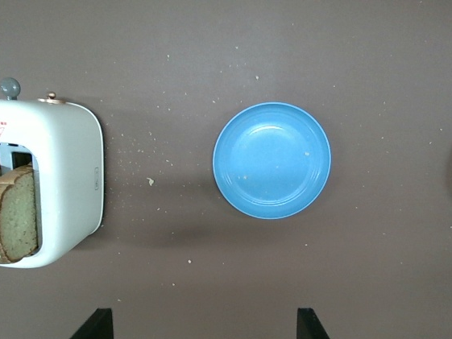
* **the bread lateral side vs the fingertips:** Left.
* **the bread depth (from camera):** 33.6 cm.
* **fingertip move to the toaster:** Left 22.1 cm, then up 6.1 cm, then forward 23.1 cm.
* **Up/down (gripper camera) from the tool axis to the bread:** Up.
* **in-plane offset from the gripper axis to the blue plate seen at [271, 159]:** Right 8.9 cm, then up 9.3 cm.
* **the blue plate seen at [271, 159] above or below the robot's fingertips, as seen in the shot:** Above.
